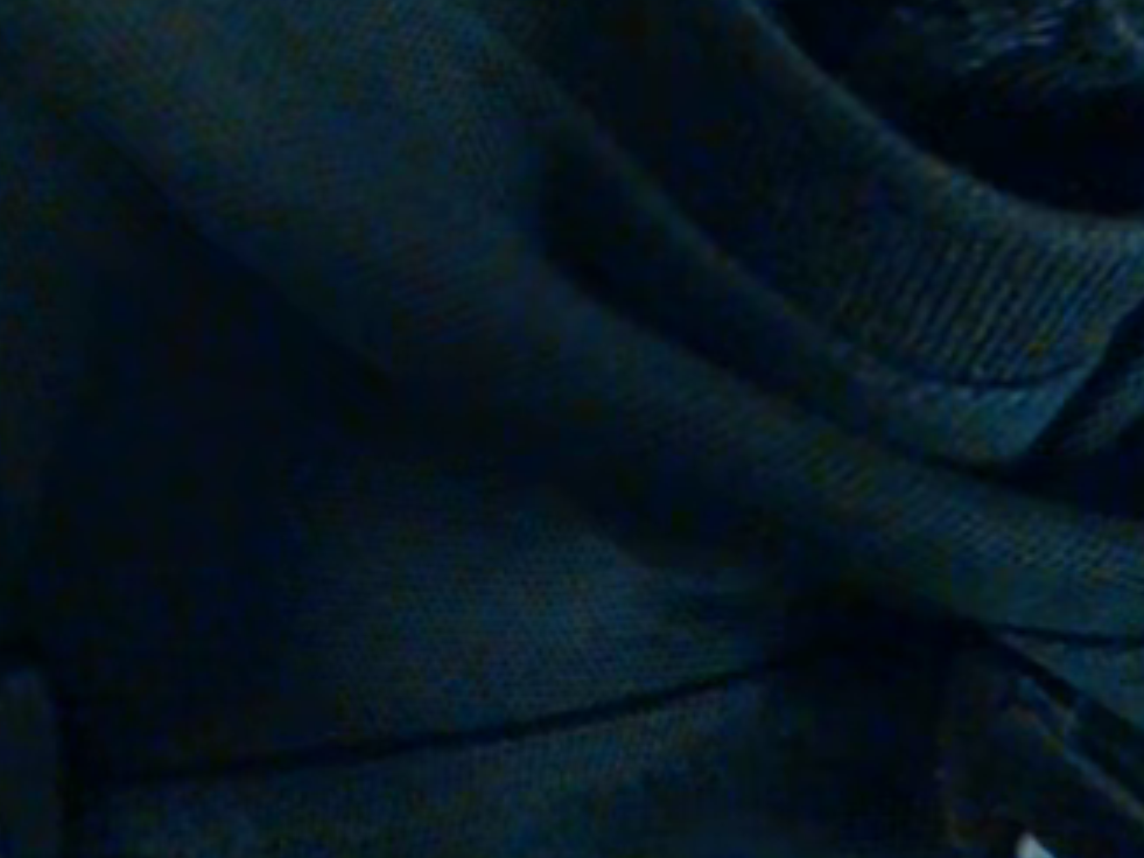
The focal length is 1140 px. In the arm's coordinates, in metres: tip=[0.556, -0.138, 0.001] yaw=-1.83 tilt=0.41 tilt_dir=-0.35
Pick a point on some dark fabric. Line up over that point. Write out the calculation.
Dark fabric: pixel (390, 225)
Spot straight below the gripper: (494, 695)
Offset right in the image: about -0.009 m
Offset up in the image: about 0.040 m
Image right, in the arm's axes = (cos(yaw), sin(yaw)) = (cos(-1.83), sin(-1.83)) = (-0.256, -0.967)
Image up, in the arm's axes = (-sin(yaw), cos(yaw)) = (0.967, -0.256)
Move = offset right * image right + offset up * image up = -0.009 * (-0.256, -0.967) + 0.040 * (0.967, -0.256) = (0.041, -0.002) m
New position = tip + move = (0.556, -0.138) + (0.041, -0.002) = (0.597, -0.140) m
Distance to move = sqrt(0.041^2 + (-0.002)^2) = 0.041 m
Lined up before moving (within 0.02 m)? 0.041 >= 0.02, so no
